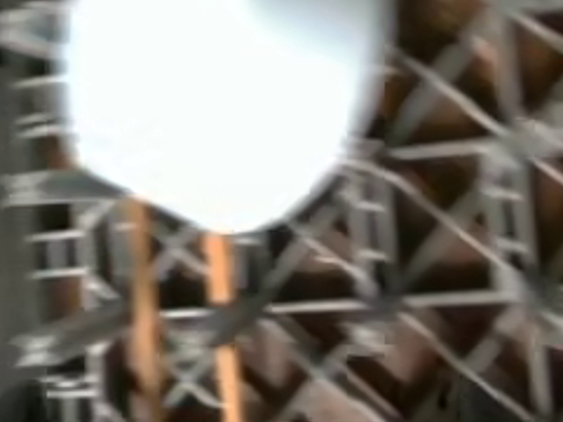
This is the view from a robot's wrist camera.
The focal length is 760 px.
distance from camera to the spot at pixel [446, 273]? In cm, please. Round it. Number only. 29
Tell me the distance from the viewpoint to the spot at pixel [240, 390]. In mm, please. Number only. 305
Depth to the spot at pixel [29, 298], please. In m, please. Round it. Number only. 0.32
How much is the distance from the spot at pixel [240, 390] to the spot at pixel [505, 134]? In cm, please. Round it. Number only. 14
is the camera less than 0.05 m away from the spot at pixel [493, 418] No
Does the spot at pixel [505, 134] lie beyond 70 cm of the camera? No
